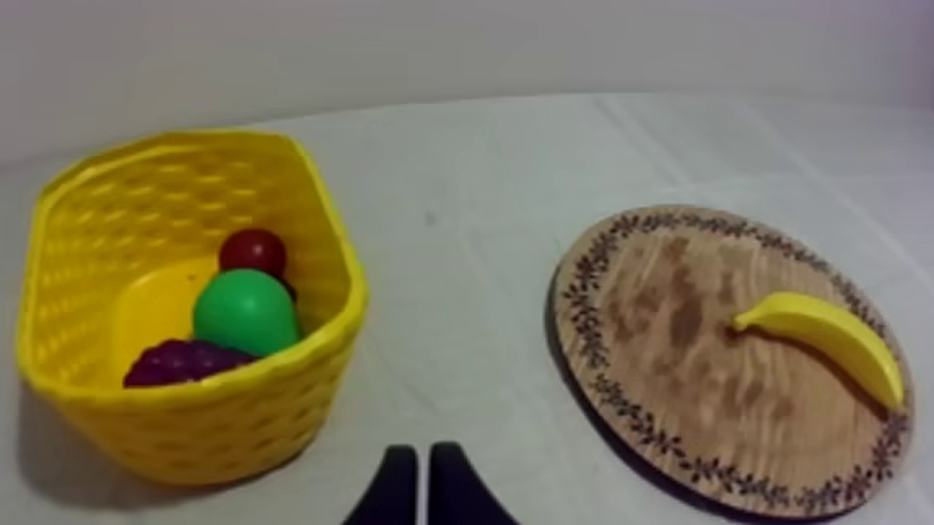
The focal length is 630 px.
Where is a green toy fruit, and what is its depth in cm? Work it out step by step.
Location: (243, 317)
Edges: (194, 312), (295, 312)
Size in pixels = 295 - 194 = 101 px
Real size ≈ 6.2 cm
Distance = focal length · real size / size in pixels = 630 · 6.2 / 101 = 38.7 cm
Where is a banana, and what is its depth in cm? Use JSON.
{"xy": [798, 317], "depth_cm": 37.0}
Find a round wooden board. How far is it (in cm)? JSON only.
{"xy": [733, 407], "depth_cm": 34.2}
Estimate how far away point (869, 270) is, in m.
0.445
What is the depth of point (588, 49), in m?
0.643
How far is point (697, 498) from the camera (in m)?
0.316
